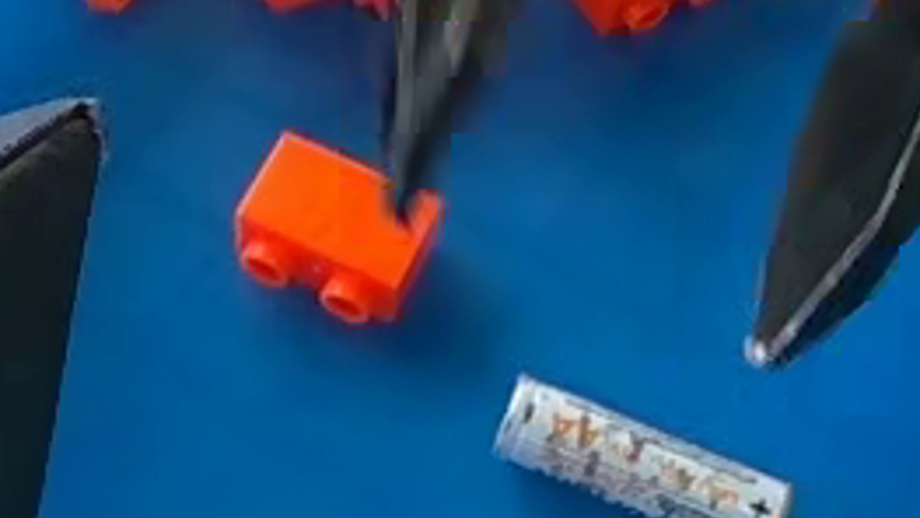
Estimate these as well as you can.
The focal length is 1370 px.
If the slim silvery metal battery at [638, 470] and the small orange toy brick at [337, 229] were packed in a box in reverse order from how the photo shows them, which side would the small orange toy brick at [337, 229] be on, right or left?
right

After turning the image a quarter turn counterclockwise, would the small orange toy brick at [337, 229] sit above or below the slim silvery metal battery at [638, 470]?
below

